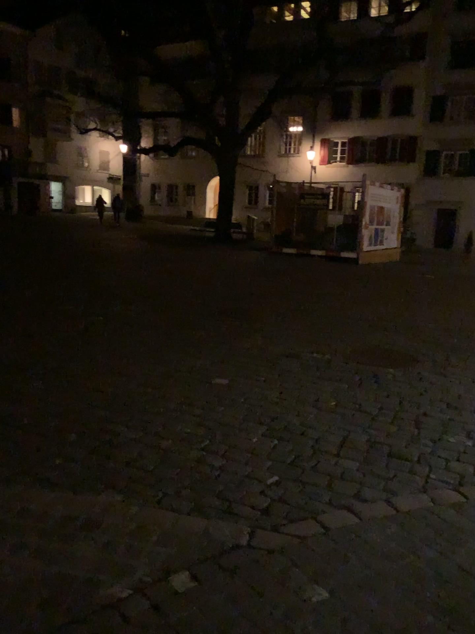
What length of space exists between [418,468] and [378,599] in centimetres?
120

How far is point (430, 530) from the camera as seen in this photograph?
242 cm

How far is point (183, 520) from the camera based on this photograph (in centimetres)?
247

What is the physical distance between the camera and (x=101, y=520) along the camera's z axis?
7.95 feet

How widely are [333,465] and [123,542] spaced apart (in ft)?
4.35

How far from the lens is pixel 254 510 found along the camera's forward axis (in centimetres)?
259

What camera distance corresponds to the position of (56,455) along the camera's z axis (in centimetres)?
302

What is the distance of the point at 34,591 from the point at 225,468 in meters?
1.27

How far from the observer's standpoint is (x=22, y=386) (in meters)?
4.06

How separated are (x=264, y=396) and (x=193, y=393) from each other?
56cm

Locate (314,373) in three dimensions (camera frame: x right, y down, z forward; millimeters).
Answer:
(697, 573, 4711)

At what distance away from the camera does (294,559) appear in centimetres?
220

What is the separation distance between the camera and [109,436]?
3.31m

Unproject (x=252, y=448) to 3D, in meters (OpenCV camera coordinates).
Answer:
(0.10, 0.86, 3.26)

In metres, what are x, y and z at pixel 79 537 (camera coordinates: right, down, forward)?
(-0.68, 0.99, 2.29)

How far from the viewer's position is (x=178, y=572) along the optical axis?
6.90ft

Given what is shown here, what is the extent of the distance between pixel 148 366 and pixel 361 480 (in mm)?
2375
